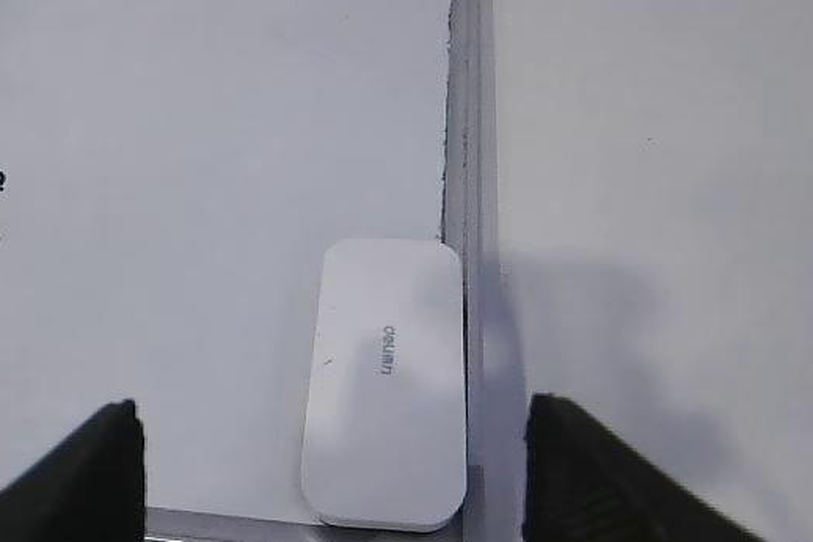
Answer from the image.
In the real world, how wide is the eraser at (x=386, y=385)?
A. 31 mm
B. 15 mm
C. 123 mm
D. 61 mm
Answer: D. 61 mm
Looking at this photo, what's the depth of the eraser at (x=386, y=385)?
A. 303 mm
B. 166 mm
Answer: A. 303 mm
